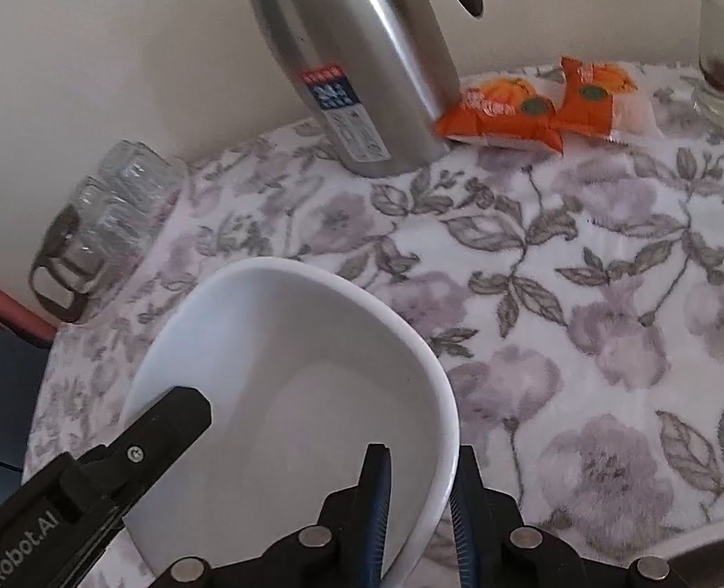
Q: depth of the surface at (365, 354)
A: 135 mm
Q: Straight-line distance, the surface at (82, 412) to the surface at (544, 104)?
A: 562 mm
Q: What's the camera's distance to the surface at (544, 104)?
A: 275 mm
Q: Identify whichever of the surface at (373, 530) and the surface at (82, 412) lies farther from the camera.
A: The surface at (82, 412)
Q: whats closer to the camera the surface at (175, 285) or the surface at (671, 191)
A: The surface at (671, 191)
